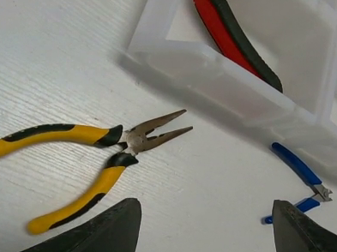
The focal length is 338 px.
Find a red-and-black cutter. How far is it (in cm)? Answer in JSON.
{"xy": [228, 28], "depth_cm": 32.3}
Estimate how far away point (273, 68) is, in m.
0.40
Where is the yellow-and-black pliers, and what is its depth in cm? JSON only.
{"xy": [105, 181], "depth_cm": 27.3}
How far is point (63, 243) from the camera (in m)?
0.09
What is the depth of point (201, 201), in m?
0.34
